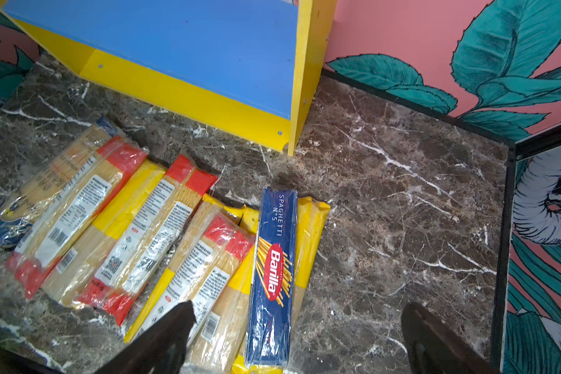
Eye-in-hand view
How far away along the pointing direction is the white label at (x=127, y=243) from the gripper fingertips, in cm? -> 23.0 cm
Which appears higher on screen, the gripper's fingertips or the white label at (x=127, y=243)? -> the white label at (x=127, y=243)
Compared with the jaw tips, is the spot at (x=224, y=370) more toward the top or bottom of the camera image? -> bottom
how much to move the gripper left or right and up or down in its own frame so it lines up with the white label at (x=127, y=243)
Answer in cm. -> 30.2 cm left and 15.4 cm down
